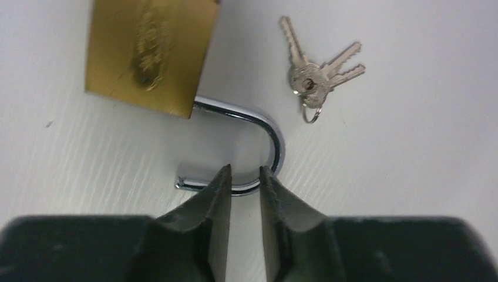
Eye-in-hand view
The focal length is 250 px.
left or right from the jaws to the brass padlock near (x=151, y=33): Left.
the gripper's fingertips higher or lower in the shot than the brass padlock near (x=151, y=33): Lower.
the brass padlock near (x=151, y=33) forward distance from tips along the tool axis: 2.6 centimetres.
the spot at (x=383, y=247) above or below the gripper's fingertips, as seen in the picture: Below.
